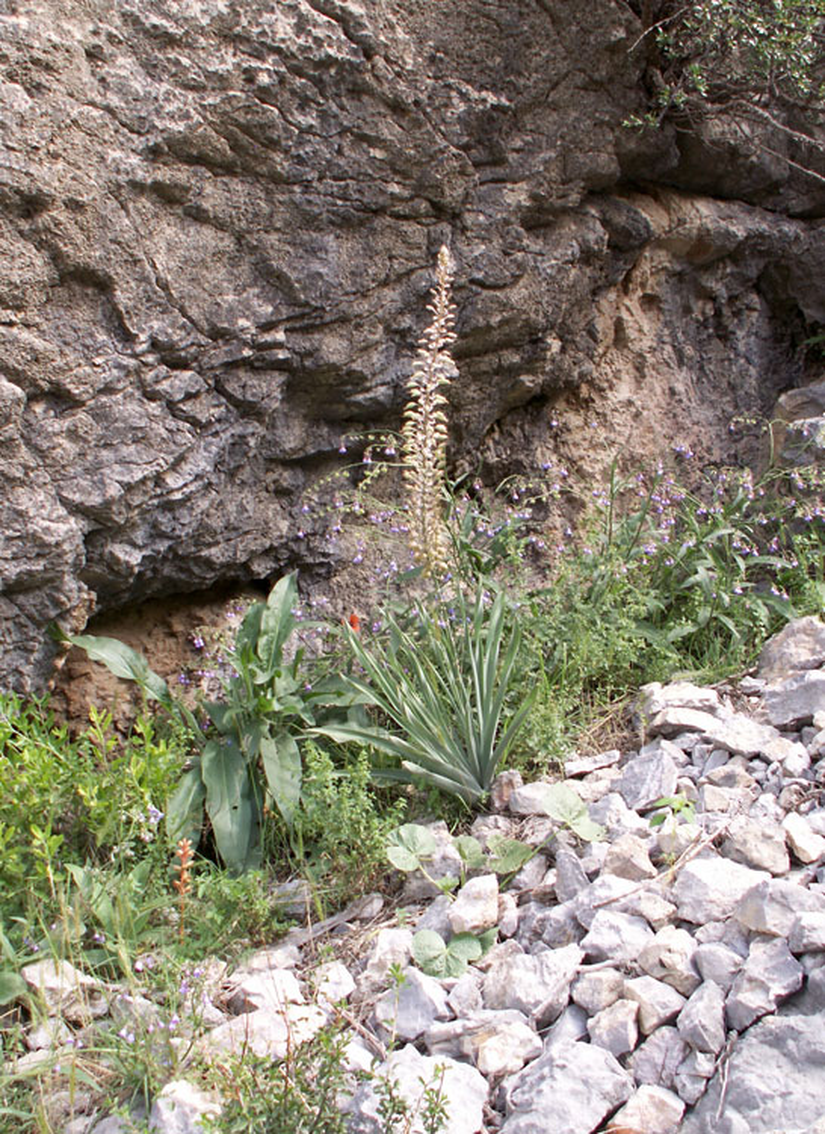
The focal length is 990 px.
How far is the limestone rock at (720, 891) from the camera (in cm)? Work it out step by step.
Opposite edges: (675, 878), (768, 878)
Real span ≈ 22.1 cm
Span in pixels = 768 − 675 = 93 px
Depth = focal length × real span / span in pixels = 990 × 22.1 / 93 = 235.3 cm
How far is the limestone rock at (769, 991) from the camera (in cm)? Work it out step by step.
Opposite edges: (783, 939), (740, 1032)
Real span ≈ 21.1 cm
Span in pixels = √((783 − 740)² + (1032 − 939)²) = 102 px
Depth = focal length × real span / span in pixels = 990 × 21.1 / 102 = 204.8 cm
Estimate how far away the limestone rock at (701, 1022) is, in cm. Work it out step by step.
Opposite edges: (707, 980), (709, 1054)
Real span ≈ 14.9 cm
Span in pixels = √((709 − 707)² + (1054 − 980)²) = 74 px
Depth = focal length × real span / span in pixels = 990 × 14.9 / 74 = 199.3 cm
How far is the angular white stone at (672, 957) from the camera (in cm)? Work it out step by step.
Opposite edges: (643, 948), (700, 981)
Real span ≈ 14.7 cm
Span in pixels = √((700 − 643)² + (981 − 948)²) = 66 px
Depth = focal length × real span / span in pixels = 990 × 14.7 / 66 = 220.5 cm
